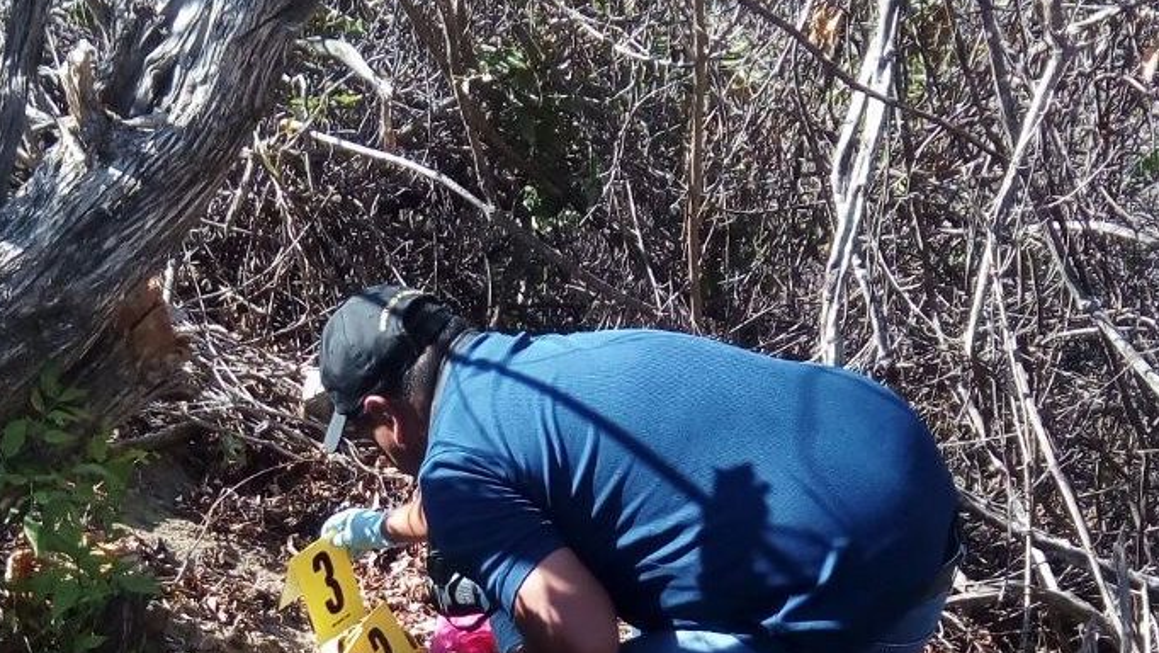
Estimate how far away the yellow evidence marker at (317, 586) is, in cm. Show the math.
Opposite edges: (292, 557), (357, 624)
True span across the line of sight ~ 25.1 cm
Span in the image = sqrt((357 - 292)**2 + (624 - 557)**2) = 93 px
Focal length ~ 1470 px
Distance = focal length * true span / span in the image = 1470 * 25.1 / 93 = 396.7 cm
